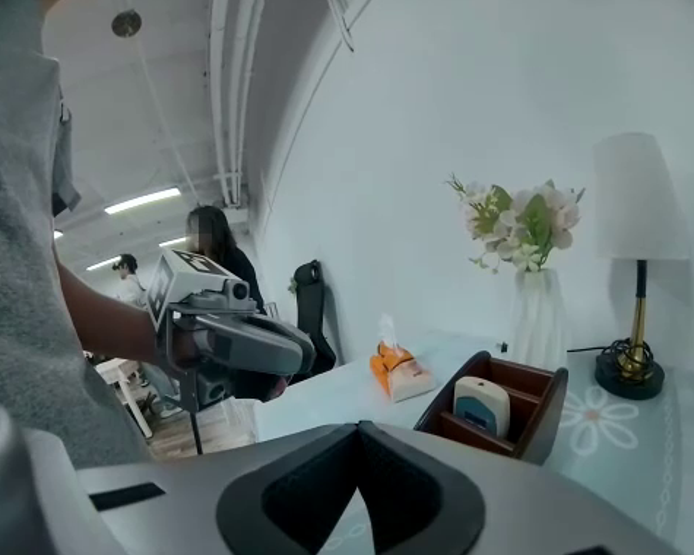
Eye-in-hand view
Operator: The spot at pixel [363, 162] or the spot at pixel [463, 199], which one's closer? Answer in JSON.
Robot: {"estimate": "spot at pixel [463, 199]"}
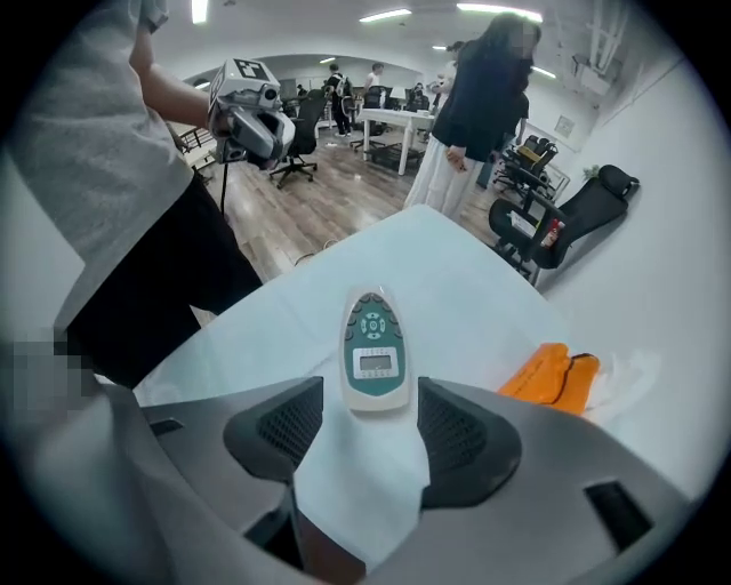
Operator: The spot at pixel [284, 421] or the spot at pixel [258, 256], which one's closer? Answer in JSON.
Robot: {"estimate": "spot at pixel [284, 421]"}
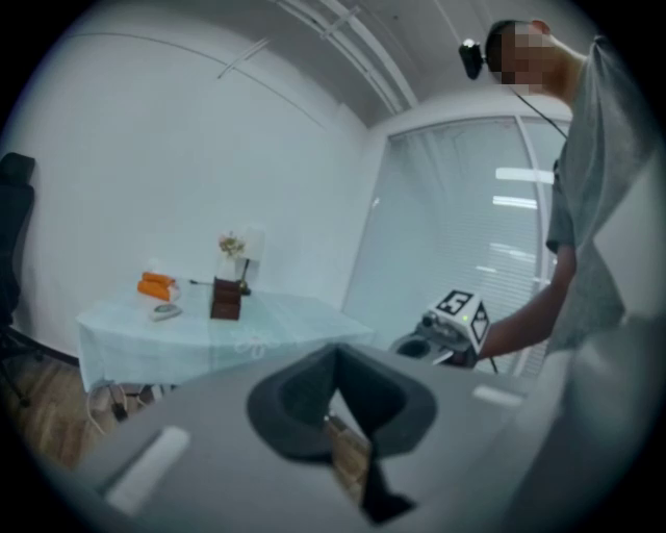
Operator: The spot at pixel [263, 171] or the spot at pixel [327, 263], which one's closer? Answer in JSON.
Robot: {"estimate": "spot at pixel [263, 171]"}
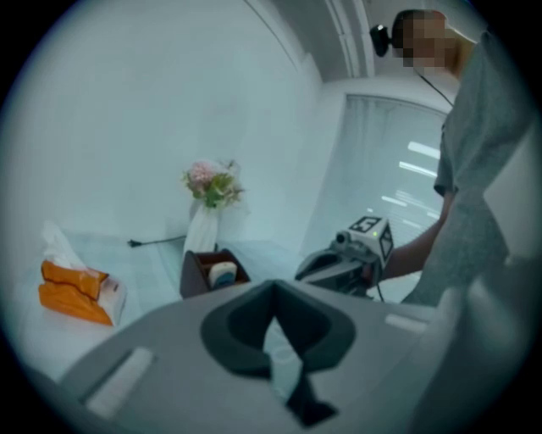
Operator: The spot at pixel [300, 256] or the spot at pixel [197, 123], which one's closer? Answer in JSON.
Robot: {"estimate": "spot at pixel [197, 123]"}
